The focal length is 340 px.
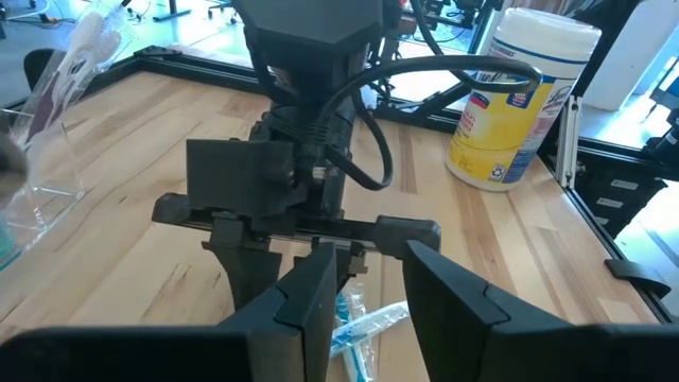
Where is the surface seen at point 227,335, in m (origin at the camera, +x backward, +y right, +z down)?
(-0.035, -0.012, 0.014)

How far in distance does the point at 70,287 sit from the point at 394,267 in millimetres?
263

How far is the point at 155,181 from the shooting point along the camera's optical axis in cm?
36.7

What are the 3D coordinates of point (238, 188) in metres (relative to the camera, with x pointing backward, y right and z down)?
(-0.159, -0.048, -0.003)

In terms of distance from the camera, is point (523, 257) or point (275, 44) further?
point (523, 257)

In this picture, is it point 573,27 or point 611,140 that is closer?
point 573,27

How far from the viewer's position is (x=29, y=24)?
299.5 centimetres

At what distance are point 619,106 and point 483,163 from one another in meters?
4.216

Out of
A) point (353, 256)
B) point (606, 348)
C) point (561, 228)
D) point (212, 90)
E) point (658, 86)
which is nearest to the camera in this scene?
point (606, 348)

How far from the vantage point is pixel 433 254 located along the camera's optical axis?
0.309 feet

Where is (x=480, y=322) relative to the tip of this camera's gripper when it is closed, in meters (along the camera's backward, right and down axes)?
(0.049, 0.014, 0.003)

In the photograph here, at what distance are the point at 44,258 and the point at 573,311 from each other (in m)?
0.459

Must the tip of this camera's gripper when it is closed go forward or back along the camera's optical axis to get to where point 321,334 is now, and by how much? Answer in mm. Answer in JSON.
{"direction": "back", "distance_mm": 34}

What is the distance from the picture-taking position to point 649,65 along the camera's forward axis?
3.317 m

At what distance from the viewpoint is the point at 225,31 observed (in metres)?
3.538

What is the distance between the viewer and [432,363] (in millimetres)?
83

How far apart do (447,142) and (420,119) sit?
6.4cm

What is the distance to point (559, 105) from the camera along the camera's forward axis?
40.0cm

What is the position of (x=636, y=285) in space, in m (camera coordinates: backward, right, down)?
(-0.359, 0.311, 0.097)

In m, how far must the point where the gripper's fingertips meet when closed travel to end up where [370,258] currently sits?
0.226

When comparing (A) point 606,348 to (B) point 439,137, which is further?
(B) point 439,137

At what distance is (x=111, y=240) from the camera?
0.970ft

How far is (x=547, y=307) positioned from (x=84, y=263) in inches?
15.90

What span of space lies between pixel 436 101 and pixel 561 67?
0.746 feet

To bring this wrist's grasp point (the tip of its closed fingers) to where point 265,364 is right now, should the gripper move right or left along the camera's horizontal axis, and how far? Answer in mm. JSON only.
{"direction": "left", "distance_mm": 19}

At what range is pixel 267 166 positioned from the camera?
0.153 m

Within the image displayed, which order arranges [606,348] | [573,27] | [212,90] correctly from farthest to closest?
[212,90], [573,27], [606,348]
